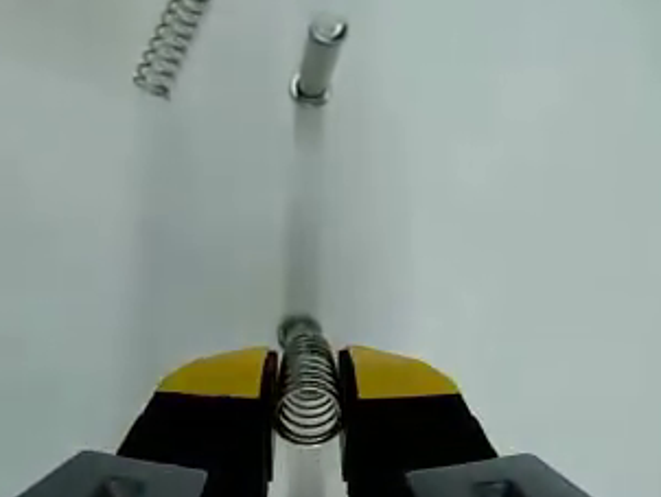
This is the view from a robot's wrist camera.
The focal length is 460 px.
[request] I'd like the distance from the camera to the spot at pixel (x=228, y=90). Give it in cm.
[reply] It's about 17.1 cm away.
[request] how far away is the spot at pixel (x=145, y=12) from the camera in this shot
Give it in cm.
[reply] Maybe 16.6 cm.
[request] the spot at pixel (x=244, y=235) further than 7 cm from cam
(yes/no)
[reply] Yes
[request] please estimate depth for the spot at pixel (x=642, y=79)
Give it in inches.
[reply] Approximately 8.0 in.
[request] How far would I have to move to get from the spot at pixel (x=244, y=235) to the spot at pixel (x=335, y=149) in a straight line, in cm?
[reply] Around 4.8 cm.
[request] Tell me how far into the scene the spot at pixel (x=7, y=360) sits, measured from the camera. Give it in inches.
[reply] Approximately 6.2 in.
